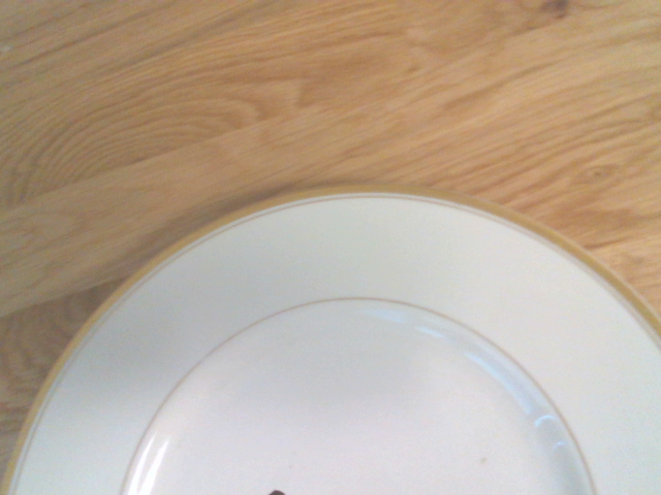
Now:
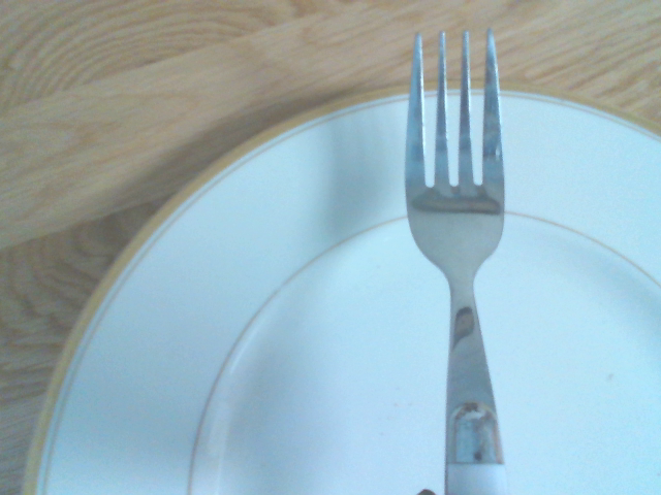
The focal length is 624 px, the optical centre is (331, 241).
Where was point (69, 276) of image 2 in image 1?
[59, 335]
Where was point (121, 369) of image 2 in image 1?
[67, 418]
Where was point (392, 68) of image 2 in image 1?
[333, 165]
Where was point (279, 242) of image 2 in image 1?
[203, 321]
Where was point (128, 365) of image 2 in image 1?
[73, 415]
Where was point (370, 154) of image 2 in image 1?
[285, 248]
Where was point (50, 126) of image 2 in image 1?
[59, 213]
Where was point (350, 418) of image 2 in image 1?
[252, 474]
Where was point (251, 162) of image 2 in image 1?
[185, 253]
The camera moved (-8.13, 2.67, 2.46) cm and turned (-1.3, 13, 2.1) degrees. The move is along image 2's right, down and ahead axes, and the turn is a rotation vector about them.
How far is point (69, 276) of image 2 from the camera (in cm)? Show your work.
In image 1: (59, 335)
Lens distortion: small
With the camera's turn undone = (59, 335) rotated by (1.3, -13, -2.1) degrees = (-126, 347)
Disparity in x = -126 - 69 = -195 px
Pixels from centre = -126 - 331 = -457 px
Depth = (focal length × move right - pixels from centre × move ahead) / disparity = (624 × (-8.13) - (-457) × 2.46) / (-195) = (-5073.12 - (-1124.22)) / (-195) = -3948.9 / (-195) = 20.3 cm
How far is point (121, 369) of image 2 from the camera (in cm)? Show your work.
In image 1: (67, 418)
Lens distortion: small
With the camera's turn undone = (67, 418) rotated by (1.3, -13, -2.1) degrees = (-111, 439)
Disparity in x = -111 - 121 = -232 px
Pixels from centre = -111 - 331 = -442 px
Depth = (focal length × move right - pixels from centre × move ahead) / disparity = (624 × (-8.13) - (-442) × 2.46) / (-232) = (-5073.12 - (-1087.32)) / (-232) = -3985.8 / (-232) = 17.2 cm
